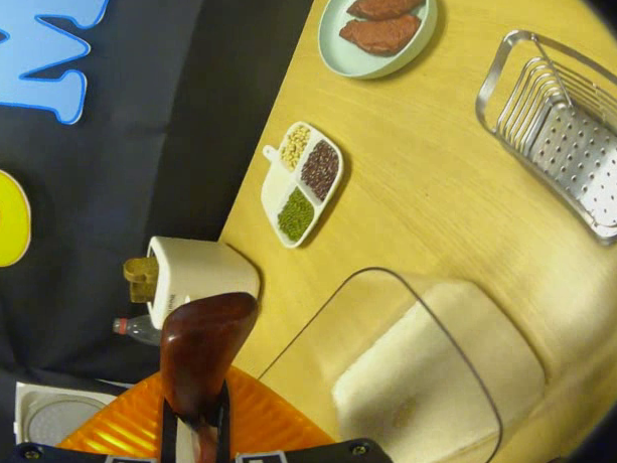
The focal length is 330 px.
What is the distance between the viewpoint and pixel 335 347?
14.23 inches

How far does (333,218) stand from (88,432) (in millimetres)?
375

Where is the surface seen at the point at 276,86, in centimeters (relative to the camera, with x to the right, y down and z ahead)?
(-4.2, -31.5, 57.2)

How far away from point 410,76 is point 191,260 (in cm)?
42.3

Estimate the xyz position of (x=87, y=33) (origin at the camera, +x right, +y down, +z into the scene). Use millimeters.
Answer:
(-343, -409, 370)

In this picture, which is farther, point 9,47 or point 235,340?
point 9,47

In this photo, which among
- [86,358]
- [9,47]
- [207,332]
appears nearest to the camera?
[207,332]

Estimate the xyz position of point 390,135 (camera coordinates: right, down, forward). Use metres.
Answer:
(0.099, -0.118, 0.349)

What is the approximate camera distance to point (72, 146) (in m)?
0.483

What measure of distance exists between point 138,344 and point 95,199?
0.557m

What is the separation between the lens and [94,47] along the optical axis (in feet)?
1.291

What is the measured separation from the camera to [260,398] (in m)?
0.119

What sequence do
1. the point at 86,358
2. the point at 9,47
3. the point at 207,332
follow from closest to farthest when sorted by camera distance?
the point at 207,332 → the point at 9,47 → the point at 86,358

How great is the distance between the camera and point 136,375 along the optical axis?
0.916 meters

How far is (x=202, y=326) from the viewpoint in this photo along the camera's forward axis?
8.6 centimetres

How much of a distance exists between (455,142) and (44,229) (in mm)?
769

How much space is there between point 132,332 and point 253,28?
2.198ft

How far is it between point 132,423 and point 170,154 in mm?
591

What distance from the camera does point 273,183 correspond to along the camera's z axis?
544mm

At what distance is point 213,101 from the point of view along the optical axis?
547 millimetres

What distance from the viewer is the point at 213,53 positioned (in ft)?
1.609

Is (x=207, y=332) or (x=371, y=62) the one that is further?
(x=371, y=62)
